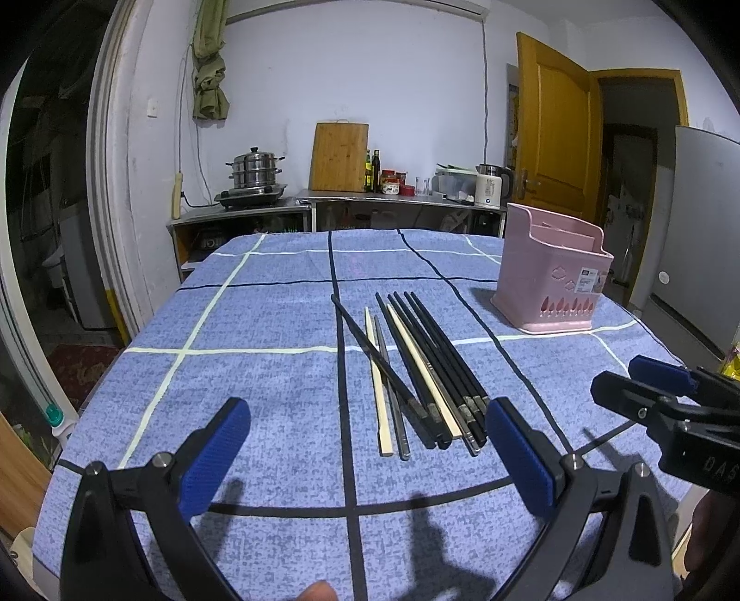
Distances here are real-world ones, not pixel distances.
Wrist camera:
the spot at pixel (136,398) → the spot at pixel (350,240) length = 50.1 cm
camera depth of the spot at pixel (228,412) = 8.9 cm
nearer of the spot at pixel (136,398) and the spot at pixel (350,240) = The spot at pixel (136,398)
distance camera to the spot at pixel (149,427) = 15.9 cm
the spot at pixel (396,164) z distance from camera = 156.2 cm
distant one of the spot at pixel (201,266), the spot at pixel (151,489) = The spot at pixel (201,266)
